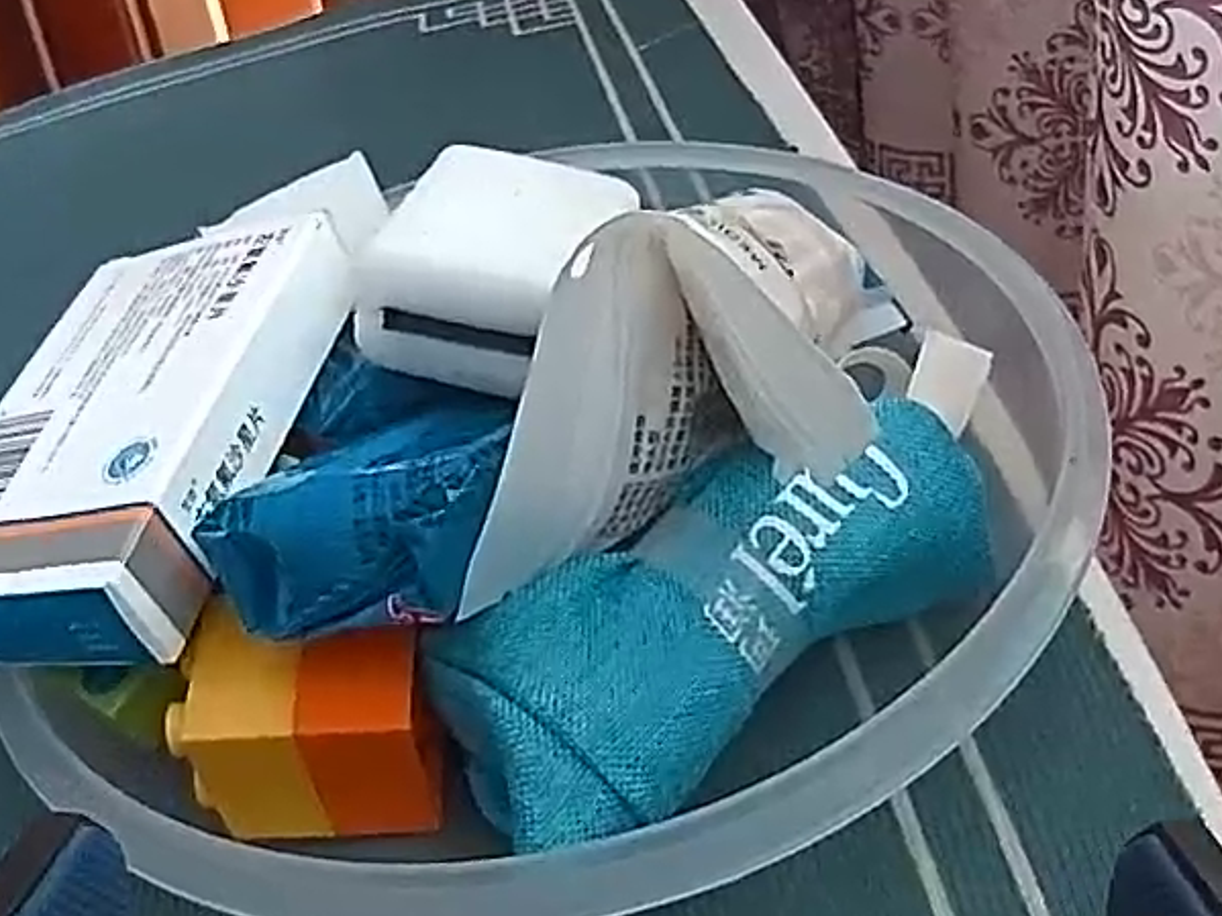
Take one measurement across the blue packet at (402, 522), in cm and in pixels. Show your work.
Actual size ≈ 4.6 cm
Endpoints: (228, 601), (498, 480)
Size in pixels = √((498 − 228)² + (601 − 480)²) = 296 px
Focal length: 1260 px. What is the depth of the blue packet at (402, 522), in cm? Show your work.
Depth = focal length × actual size / size in pixels = 1260 × 4.6 / 296 = 19.6 cm
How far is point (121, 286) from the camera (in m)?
0.253
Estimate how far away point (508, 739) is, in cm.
17.9
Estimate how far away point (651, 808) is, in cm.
17.8
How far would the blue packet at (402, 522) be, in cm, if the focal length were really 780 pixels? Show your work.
Depth = focal length × actual size / size in pixels = 780 × 4.6 / 296 = 12.1 cm
